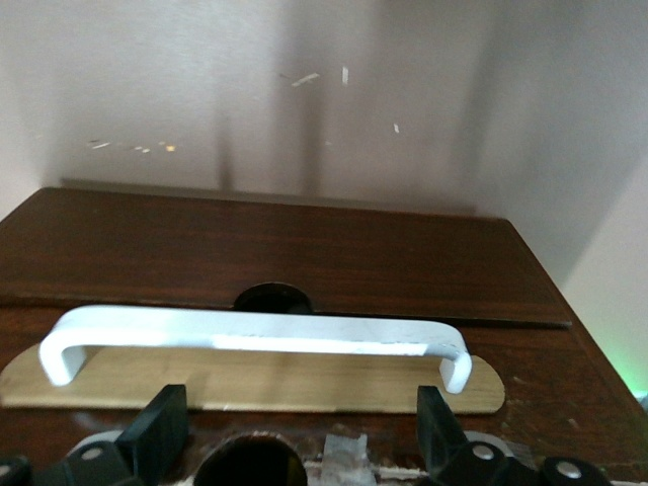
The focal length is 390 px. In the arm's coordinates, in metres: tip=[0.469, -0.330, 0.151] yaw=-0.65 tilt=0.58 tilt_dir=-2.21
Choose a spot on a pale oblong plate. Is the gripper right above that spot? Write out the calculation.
Pale oblong plate: at (254, 383)
Going straight down, the gripper lands at: (302, 395)
Offset right in the image ~ -0.020 m
Offset up in the image ~ 0.006 m
Image right, in the arm's axes = (cos(yaw), sin(yaw)) = (cos(-0.65), sin(-0.65)) = (0.796, -0.605)
Image up, in the arm's axes = (-sin(yaw), cos(yaw)) = (0.605, 0.796)
Move = offset right * image right + offset up * image up = -0.020 * (0.796, -0.605) + 0.006 * (0.605, 0.796) = (-0.012, 0.017) m
Target = tip + move = (0.469, -0.330) + (-0.012, 0.017) = (0.457, -0.313) m
Distance to move = sqrt((-0.012)**2 + 0.017**2) = 0.021 m
Lined up (within 0.02 m)? 0.021 >= 0.02, so no
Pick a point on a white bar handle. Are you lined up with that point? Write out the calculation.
White bar handle: at (254, 333)
Going straight down, the gripper lands at: (302, 395)
Offset right in the image ~ -0.016 m
Offset up in the image ~ 0.037 m
Image right, in the arm's axes = (cos(yaw), sin(yaw)) = (cos(-0.65), sin(-0.65)) = (0.796, -0.605)
Image up, in the arm's axes = (-sin(yaw), cos(yaw)) = (0.605, 0.796)
Move = offset right * image right + offset up * image up = -0.016 * (0.796, -0.605) + 0.037 * (0.605, 0.796) = (0.010, 0.039) m
Target = tip + move = (0.469, -0.330) + (0.010, 0.039) = (0.479, -0.291) m
Distance to move = sqrt(0.010**2 + 0.039**2) = 0.040 m
Lined up (within 0.02 m)? 0.040 >= 0.02, so no
